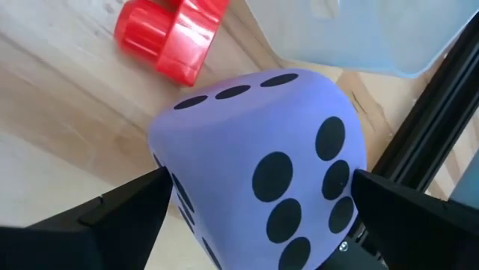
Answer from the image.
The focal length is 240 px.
### Which is horizontally closer to the right edge of the image, the purple foam die at <254, 165> or the red brick at <168, 34>?
the purple foam die

### Scanning the image from right to left, is the purple foam die at <254, 165> passed before the red brick at <168, 34>?
yes

